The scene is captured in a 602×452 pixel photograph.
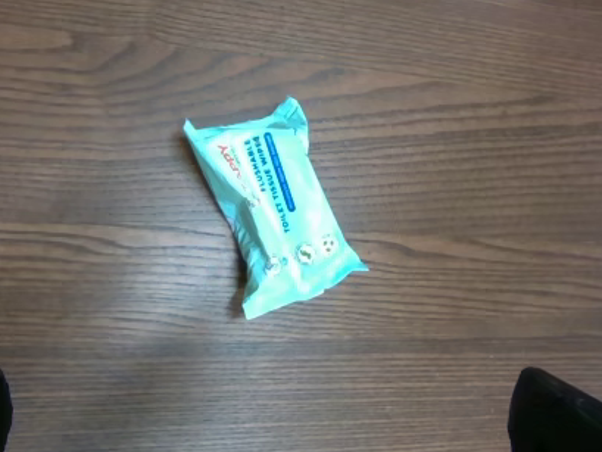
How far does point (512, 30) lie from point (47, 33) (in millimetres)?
356

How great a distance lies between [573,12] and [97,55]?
1.301 ft

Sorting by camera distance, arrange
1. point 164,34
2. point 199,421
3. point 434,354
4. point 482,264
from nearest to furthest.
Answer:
point 199,421
point 164,34
point 434,354
point 482,264

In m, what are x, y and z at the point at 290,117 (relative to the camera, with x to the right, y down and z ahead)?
(-0.007, -0.071, 0.311)

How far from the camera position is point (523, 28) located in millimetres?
413

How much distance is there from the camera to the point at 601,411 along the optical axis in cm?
7.7

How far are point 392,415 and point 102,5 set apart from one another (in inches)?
13.08

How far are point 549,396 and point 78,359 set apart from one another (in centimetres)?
25.6

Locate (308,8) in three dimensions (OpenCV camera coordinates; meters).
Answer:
(0.005, -0.158, 0.347)

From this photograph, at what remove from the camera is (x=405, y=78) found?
36.7 centimetres

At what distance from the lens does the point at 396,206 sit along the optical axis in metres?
0.35

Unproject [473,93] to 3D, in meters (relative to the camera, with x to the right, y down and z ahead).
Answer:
(0.133, -0.103, 0.386)

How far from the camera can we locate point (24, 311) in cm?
26.0

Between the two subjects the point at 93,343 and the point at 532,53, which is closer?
the point at 93,343

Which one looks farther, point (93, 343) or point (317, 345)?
point (317, 345)

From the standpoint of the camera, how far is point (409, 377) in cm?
33.7

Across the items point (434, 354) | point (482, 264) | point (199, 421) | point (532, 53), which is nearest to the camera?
point (199, 421)

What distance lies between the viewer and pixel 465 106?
382 millimetres

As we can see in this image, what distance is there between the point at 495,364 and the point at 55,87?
0.35m

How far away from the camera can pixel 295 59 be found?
0.34 metres

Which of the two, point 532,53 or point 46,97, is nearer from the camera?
point 46,97

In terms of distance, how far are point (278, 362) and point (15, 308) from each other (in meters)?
0.16

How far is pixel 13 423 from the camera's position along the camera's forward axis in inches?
3.34
